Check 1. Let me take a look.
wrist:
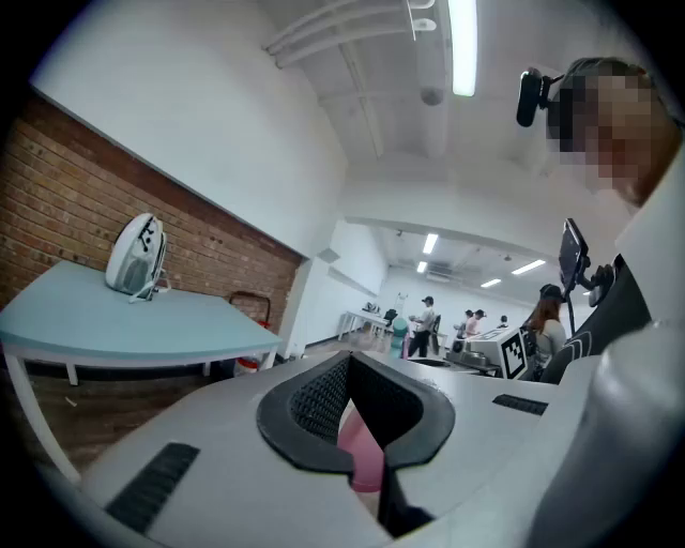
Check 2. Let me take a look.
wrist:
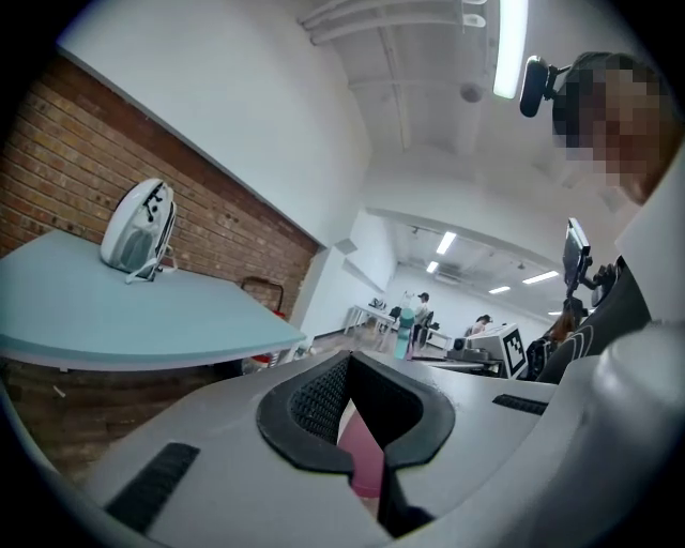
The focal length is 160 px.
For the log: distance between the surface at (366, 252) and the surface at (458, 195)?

Approximately 188 cm.

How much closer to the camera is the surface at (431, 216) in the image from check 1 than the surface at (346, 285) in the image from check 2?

149 cm.

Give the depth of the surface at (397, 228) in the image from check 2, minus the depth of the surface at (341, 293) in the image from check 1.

58 cm.

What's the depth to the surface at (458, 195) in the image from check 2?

Approximately 157 cm.

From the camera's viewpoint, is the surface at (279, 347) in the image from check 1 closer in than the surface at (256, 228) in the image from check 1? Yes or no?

No.

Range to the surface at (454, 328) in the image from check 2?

Approximately 508 cm.

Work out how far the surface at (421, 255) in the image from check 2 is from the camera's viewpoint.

Approximately 530 cm.

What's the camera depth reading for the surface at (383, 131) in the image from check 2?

Approximately 172 cm.

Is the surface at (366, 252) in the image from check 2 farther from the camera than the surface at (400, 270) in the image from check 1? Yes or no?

No.

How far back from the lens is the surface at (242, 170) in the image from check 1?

Approximately 99 cm.

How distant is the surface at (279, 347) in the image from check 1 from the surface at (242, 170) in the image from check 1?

Approximately 199 cm.

